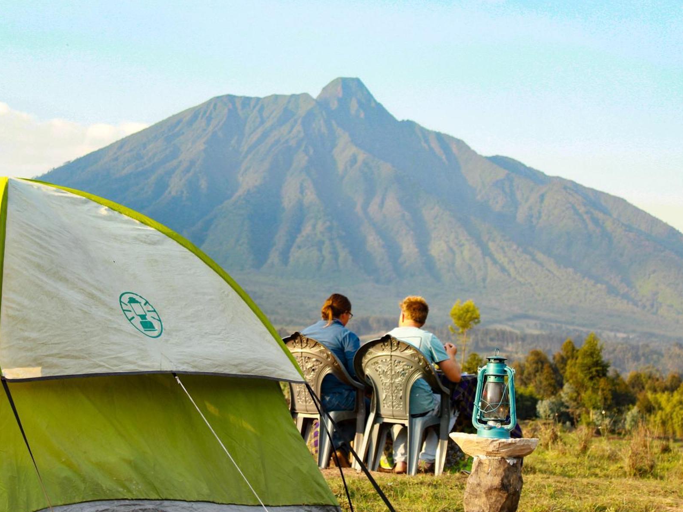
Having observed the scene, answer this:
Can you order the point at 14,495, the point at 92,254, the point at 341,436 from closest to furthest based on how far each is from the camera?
the point at 14,495
the point at 92,254
the point at 341,436

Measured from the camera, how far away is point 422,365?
6.44 meters

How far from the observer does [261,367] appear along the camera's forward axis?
499cm

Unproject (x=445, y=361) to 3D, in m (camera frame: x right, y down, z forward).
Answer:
(0.77, 0.78, 6.58)

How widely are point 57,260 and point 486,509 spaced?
8.07 ft

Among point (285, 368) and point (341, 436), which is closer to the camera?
point (285, 368)

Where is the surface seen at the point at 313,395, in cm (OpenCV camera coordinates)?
(-15, 77, 492)

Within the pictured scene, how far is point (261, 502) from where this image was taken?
15.6 ft

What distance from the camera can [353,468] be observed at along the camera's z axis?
6.65m

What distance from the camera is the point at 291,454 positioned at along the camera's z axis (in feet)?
16.6

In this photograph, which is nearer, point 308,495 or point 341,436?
point 308,495

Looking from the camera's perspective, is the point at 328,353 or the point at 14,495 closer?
the point at 14,495

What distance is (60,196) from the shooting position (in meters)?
5.11

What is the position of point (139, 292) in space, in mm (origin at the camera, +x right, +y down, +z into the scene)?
(-1089, 195, 4803)

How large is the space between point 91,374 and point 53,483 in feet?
1.75

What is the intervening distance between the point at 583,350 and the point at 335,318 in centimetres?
792

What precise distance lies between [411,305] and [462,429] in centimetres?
104

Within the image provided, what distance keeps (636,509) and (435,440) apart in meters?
1.72

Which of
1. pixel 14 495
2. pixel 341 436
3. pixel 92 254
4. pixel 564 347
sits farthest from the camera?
pixel 564 347

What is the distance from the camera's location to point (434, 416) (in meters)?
6.67

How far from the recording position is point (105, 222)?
16.8 feet

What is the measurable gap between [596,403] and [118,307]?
966 centimetres

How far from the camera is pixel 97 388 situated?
4.54m
